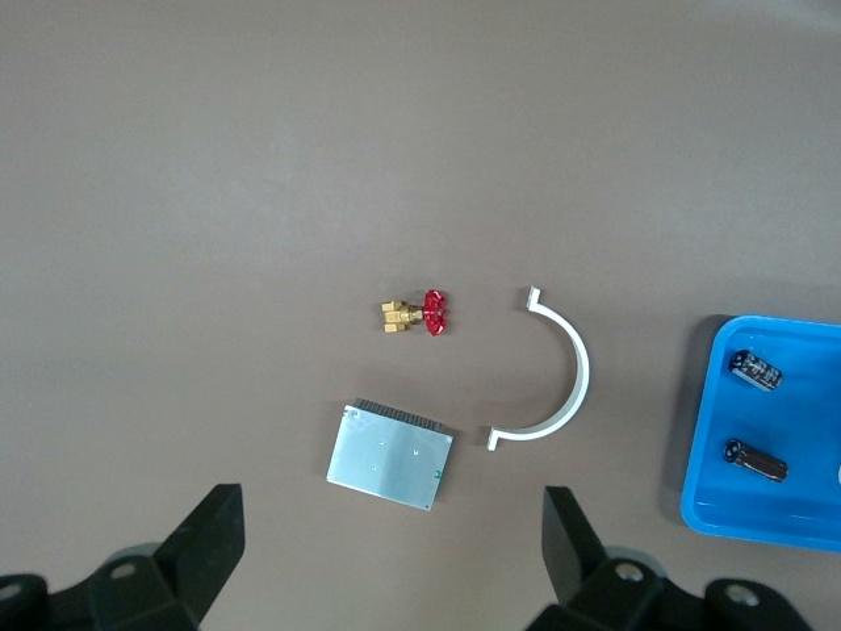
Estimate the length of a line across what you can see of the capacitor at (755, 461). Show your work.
Actual span ≈ 7.2 cm
Endpoints: (726, 447), (786, 476)
Span in the image = √((786 − 726)² + (476 − 447)²) = 67 px
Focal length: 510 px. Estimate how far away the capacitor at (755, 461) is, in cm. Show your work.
Depth = focal length × actual span / span in the image = 510 × 7.2 / 67 = 54.8 cm
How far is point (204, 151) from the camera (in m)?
0.60
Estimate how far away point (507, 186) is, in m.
0.58
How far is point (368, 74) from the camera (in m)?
0.57
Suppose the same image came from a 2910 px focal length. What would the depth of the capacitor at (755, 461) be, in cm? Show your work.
Depth = focal length × actual span / span in the image = 2910 × 7.2 / 67 = 312.7 cm
